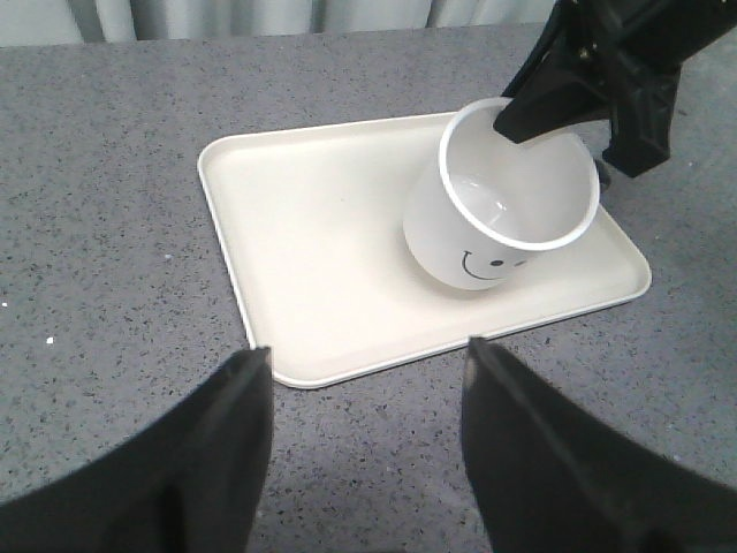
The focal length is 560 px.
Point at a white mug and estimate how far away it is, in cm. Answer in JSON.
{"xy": [495, 202], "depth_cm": 38.1}
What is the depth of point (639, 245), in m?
0.46
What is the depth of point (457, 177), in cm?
37.8
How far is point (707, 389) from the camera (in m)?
0.38
